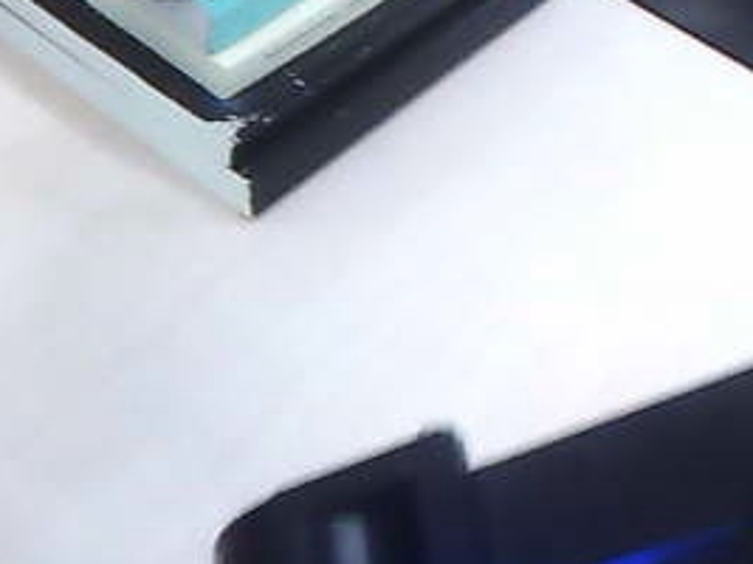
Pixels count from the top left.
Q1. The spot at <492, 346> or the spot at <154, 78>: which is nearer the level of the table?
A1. The spot at <492, 346>.

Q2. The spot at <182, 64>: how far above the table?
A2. 57mm.

